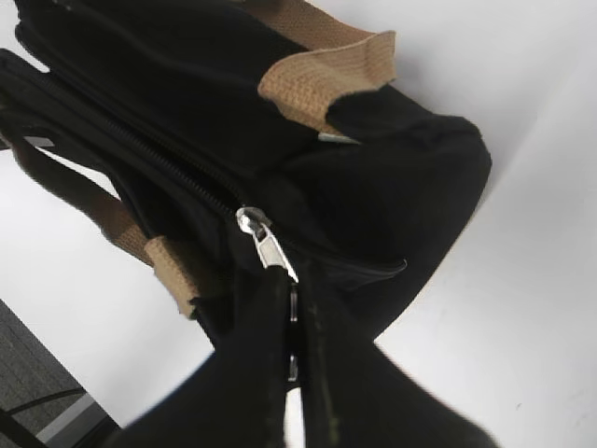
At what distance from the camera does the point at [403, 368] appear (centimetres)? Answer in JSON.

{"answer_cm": 30.6}

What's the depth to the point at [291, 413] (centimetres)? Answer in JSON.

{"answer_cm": 33.9}

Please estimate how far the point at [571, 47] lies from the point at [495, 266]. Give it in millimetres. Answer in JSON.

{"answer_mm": 137}

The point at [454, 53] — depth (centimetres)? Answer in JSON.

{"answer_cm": 29.6}

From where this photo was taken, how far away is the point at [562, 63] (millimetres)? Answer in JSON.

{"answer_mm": 273}

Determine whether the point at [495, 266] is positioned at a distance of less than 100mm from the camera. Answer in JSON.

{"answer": false}

